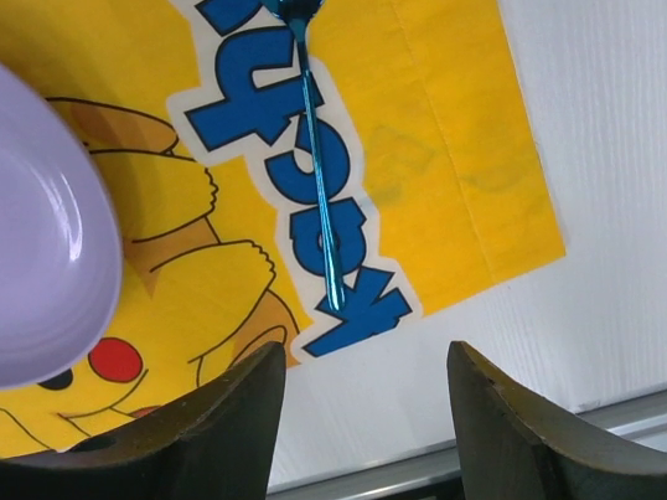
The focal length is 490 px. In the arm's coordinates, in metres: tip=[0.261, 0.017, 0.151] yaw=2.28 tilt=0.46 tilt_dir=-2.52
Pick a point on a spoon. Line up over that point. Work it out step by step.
Spoon: at (293, 1)
Going straight down, the gripper lands at: (357, 219)
Offset right in the picture ≈ -0.029 m
Offset up in the picture ≈ 0.107 m
Picture right, in the arm's axes = (cos(yaw), sin(yaw)) = (cos(2.28), sin(2.28)) = (-0.651, 0.759)
Picture up, in the arm's axes = (-sin(yaw), cos(yaw)) = (-0.759, -0.651)
Move = offset right × picture right + offset up × picture up = -0.029 × (-0.651, 0.759) + 0.107 × (-0.759, -0.651) = (-0.062, -0.092) m
Target = tip + move = (0.261, 0.017) + (-0.062, -0.092) = (0.199, -0.075) m
Distance to move = √((-0.062)² + (-0.092)²) = 0.111 m
Lined up before the move (within 0.02 m)? 0.111 ≥ 0.02, so no
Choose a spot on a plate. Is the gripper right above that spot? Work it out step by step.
Plate: at (50, 237)
Going straight down, the gripper lands at: (357, 219)
Offset right in the picture ≈ -0.170 m
Offset up in the picture ≈ -0.009 m
Picture right, in the arm's axes = (cos(yaw), sin(yaw)) = (cos(2.28), sin(2.28)) = (-0.651, 0.759)
Picture up, in the arm's axes = (-sin(yaw), cos(yaw)) = (-0.759, -0.651)
Move = offset right × picture right + offset up × picture up = -0.170 × (-0.651, 0.759) + (-0.009) × (-0.759, -0.651) = (0.118, -0.123) m
Target = tip + move = (0.261, 0.017) + (0.118, -0.123) = (0.379, -0.106) m
Distance to move = √(0.118² + (-0.123)²) = 0.170 m
Lined up (within 0.02 m)? 0.170 ≥ 0.02, so no
